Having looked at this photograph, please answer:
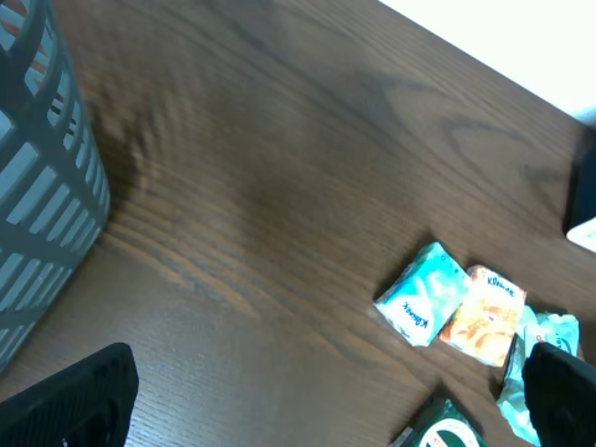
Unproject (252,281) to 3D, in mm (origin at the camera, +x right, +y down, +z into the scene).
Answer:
(-36, 47, 334)

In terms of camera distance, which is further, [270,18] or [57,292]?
[270,18]

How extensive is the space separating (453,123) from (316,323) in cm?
25.0

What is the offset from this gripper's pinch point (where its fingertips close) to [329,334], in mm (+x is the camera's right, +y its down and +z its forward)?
(21, 59, 240)

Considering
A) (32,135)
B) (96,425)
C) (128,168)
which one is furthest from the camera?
(128,168)

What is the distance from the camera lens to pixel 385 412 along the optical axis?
12.92 inches

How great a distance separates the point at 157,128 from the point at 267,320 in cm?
18.6

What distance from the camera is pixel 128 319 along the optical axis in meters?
0.31

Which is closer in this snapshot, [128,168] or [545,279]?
[128,168]

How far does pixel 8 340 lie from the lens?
0.25m

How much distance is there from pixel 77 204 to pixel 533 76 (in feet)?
1.49

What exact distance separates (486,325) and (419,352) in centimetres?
6.2

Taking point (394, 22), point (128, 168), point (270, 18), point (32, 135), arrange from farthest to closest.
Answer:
point (394, 22) → point (270, 18) → point (128, 168) → point (32, 135)

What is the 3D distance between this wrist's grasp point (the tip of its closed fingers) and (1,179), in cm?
13.9

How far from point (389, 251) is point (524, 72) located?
0.860 feet

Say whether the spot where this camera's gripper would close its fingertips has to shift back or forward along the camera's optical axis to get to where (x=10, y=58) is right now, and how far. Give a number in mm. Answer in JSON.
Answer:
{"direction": "forward", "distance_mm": 34}

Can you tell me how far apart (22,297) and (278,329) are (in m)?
0.17

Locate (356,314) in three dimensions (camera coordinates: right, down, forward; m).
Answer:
(0.051, 0.078, 0.343)

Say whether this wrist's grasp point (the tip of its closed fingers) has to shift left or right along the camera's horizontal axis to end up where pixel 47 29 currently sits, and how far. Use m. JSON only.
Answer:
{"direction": "left", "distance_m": 0.097}

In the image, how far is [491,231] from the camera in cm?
38.9

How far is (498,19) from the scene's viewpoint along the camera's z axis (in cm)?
38.9

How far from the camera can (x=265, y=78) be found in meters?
0.38

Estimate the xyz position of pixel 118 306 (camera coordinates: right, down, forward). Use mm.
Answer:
(-134, 62, 311)

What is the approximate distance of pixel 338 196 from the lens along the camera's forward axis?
14.41 inches

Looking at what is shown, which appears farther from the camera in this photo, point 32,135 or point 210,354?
point 210,354

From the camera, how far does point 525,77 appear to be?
0.43 m

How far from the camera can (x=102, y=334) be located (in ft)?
1.00
